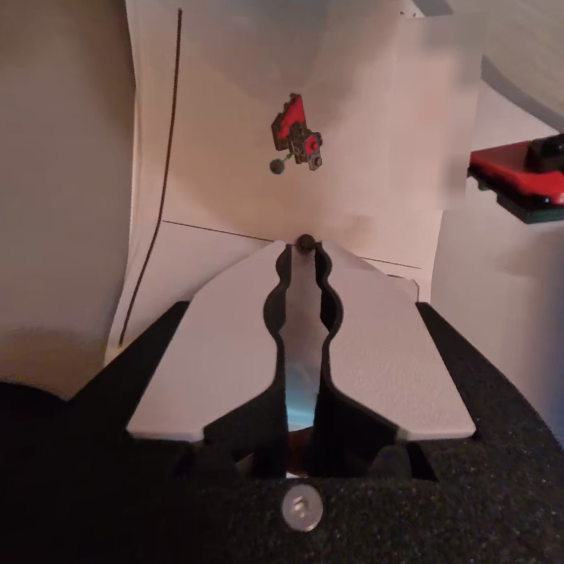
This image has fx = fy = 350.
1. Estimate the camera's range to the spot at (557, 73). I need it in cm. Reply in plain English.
The spot at (557, 73) appears at a camera distance of 5.3 cm.
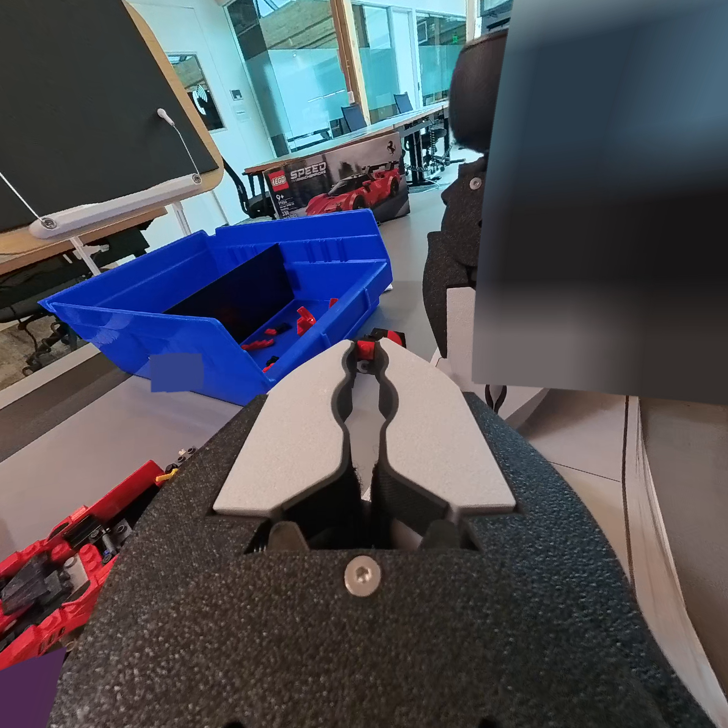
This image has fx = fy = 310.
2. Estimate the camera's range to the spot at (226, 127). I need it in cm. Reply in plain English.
The spot at (226, 127) appears at a camera distance of 427.7 cm.
